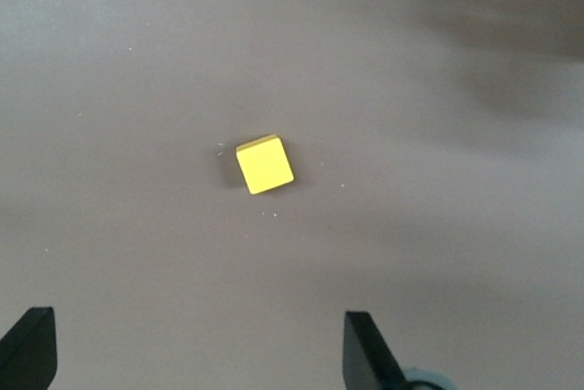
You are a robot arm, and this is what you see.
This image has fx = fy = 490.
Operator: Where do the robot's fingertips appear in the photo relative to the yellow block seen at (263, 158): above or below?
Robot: below
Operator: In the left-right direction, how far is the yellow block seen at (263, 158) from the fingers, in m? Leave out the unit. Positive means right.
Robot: +0.043
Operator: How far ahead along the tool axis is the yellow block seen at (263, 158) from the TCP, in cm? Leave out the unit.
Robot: 36.3
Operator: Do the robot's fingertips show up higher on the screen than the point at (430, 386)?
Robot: yes
